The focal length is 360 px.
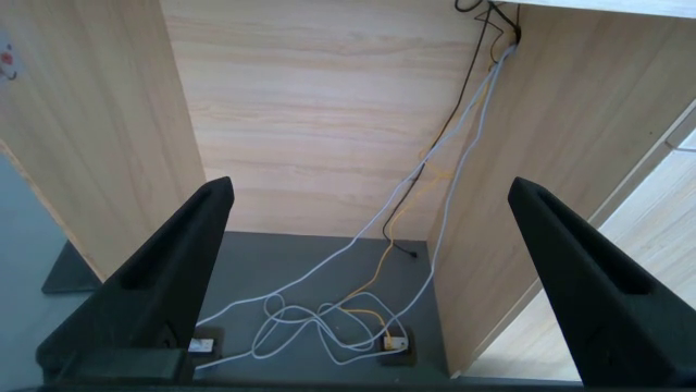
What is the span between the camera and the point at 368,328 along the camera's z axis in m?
1.08

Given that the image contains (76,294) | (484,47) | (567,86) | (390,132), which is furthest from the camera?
(76,294)

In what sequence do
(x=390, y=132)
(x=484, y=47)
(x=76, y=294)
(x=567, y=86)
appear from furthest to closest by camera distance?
(x=76, y=294)
(x=390, y=132)
(x=484, y=47)
(x=567, y=86)

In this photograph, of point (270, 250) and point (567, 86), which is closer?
point (567, 86)

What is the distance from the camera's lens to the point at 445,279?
3.556 ft

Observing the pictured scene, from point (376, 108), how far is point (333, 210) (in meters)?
0.39

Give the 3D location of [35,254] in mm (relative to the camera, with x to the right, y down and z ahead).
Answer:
(-939, 133, 1119)

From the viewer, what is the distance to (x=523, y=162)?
704mm

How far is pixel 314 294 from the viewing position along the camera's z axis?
1.13 meters

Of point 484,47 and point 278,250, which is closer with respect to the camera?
point 484,47

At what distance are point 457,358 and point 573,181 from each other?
59.4cm

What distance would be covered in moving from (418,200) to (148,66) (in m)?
0.78

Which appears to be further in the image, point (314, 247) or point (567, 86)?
point (314, 247)

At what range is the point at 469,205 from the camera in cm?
94.5

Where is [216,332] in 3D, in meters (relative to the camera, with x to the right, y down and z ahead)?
(-0.366, 0.347, 1.041)

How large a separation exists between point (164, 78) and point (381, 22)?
471mm

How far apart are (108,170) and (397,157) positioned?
0.67 metres

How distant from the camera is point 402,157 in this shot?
1015 millimetres

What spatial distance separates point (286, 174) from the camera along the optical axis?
106.9cm

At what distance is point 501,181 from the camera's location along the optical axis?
2.575ft

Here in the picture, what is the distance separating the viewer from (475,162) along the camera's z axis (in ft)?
3.02

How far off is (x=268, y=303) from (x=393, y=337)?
0.38m

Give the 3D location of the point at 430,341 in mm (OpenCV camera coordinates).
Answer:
(241, 384, 1076)
